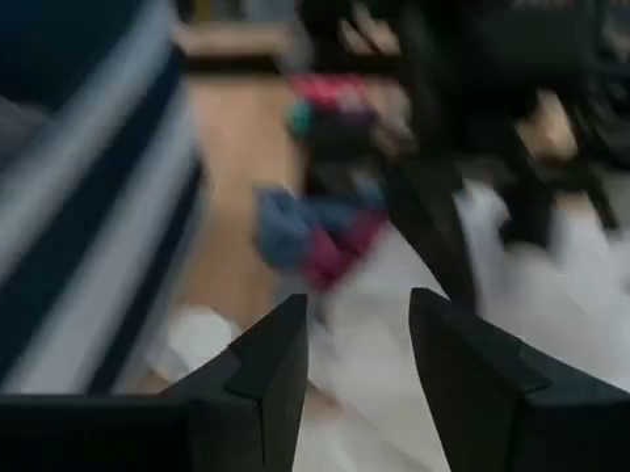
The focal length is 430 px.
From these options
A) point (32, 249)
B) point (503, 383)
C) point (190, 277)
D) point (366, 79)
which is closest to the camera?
point (503, 383)

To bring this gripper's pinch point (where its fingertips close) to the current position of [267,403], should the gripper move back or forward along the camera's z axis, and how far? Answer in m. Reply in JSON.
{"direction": "back", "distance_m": 0.044}

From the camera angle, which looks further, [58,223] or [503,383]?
[58,223]

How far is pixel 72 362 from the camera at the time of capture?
0.998 ft

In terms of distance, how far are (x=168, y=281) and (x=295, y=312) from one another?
0.40 meters

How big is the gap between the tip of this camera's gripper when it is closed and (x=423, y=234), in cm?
11.4

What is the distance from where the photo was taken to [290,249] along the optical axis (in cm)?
46.5

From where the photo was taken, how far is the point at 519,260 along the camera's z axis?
0.22 metres

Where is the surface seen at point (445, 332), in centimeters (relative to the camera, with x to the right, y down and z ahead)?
(2.5, 1.9, 8.2)

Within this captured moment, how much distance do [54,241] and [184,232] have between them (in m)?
0.21

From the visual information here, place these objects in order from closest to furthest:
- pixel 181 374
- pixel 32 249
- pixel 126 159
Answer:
pixel 32 249, pixel 126 159, pixel 181 374

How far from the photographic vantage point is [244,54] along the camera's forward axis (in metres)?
0.77

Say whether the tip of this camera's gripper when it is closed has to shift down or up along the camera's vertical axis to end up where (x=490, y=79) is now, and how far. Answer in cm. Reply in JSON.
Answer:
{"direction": "up", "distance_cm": 9.1}

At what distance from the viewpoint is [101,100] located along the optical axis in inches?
11.88

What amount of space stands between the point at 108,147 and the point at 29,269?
0.11 meters

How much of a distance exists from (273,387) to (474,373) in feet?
0.11

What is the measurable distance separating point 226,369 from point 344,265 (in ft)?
1.24

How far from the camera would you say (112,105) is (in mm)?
315

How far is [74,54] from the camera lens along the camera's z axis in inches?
17.51

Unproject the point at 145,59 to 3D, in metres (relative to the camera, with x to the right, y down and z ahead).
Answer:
(-0.142, -0.147, 0.355)

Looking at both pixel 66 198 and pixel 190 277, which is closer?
pixel 66 198

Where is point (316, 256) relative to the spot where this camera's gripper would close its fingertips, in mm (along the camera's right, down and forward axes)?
(-9, 1, 340)

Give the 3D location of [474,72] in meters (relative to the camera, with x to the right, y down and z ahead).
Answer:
(0.076, -0.078, 0.202)

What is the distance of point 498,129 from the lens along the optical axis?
223 millimetres

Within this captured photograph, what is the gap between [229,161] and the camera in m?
0.61

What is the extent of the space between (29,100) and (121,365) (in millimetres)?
339

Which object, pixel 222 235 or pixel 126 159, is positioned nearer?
pixel 126 159
